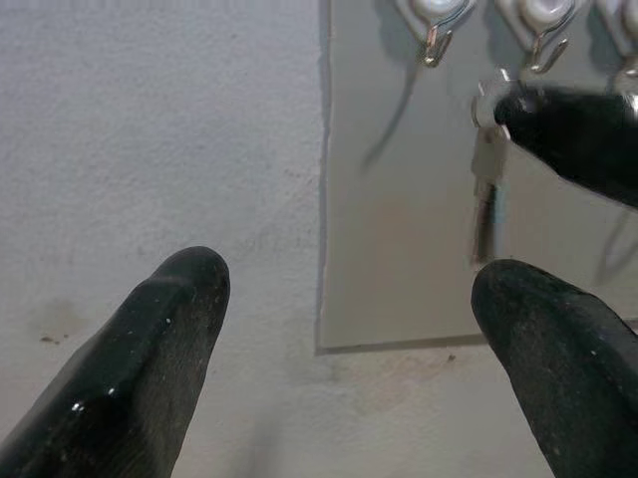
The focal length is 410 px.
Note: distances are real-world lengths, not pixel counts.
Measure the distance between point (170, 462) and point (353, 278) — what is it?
0.168 metres

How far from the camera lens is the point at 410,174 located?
0.719 feet

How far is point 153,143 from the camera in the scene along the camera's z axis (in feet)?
0.616

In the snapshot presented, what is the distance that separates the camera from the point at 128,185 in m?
0.192

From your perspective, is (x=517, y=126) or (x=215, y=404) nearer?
(x=517, y=126)

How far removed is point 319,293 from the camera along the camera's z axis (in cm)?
23.2

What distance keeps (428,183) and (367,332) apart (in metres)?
0.096

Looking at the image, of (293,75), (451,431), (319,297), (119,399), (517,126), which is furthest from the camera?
(451,431)

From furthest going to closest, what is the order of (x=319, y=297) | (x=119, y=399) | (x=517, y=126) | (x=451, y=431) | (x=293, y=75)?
(x=451, y=431) → (x=319, y=297) → (x=293, y=75) → (x=517, y=126) → (x=119, y=399)

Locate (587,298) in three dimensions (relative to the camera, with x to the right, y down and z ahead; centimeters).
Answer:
(5.0, 1.1, 7.6)

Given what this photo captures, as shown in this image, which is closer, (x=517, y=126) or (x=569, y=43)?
(x=517, y=126)

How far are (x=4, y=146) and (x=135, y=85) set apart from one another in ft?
0.203

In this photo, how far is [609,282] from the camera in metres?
0.270

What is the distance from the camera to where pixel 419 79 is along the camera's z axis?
0.666 ft

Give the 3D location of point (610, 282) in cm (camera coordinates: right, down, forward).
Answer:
(19.3, 3.0, 27.0)

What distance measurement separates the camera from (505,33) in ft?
0.667

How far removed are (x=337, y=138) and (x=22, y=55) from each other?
0.139 m

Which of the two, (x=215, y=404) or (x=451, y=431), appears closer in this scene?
(x=215, y=404)

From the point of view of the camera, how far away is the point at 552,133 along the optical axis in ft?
0.433

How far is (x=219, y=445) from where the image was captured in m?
0.251

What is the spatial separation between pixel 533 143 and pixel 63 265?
0.211m

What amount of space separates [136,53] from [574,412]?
19.6 centimetres

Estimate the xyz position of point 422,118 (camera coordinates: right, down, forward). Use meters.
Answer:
(0.052, -0.062, 0.210)
